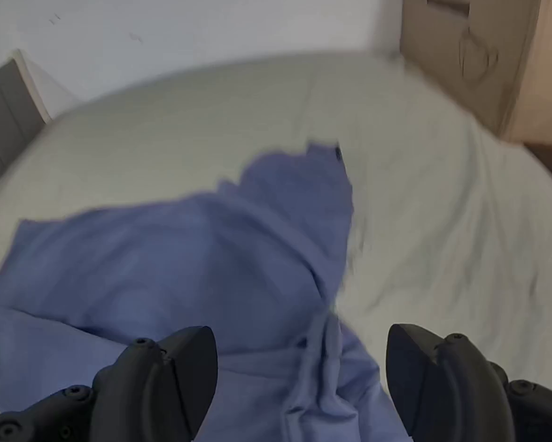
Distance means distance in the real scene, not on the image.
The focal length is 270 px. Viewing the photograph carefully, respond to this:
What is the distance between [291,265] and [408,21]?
89.3 cm

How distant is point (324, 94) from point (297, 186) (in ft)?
1.132

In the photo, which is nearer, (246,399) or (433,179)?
(246,399)

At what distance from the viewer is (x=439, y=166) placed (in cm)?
32.9

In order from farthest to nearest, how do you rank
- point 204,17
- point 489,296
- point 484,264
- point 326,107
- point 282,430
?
point 204,17 > point 326,107 > point 484,264 > point 489,296 > point 282,430

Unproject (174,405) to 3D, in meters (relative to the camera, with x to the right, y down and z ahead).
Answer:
(-0.034, 0.059, 0.070)

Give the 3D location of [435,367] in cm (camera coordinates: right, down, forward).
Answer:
(5.0, 4.7, 6.6)

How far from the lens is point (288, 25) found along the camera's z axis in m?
0.732

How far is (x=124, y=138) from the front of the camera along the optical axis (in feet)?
1.698

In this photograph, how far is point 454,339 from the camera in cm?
7.3

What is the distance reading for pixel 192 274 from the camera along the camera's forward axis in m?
0.255

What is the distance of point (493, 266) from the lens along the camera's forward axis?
0.219m

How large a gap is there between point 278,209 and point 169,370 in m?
0.199

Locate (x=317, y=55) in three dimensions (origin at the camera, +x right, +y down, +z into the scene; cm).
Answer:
(12.2, -52.3, 73.4)

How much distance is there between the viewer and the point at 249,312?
0.219 meters

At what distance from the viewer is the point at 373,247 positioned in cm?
26.2

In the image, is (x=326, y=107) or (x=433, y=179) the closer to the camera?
(x=433, y=179)

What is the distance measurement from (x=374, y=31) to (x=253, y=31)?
0.413 m

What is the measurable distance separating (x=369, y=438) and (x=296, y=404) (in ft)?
0.205

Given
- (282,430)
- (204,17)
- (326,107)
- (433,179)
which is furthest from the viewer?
(204,17)

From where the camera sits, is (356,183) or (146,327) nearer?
(146,327)

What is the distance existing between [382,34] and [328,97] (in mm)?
524

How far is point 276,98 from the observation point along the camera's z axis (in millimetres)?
522
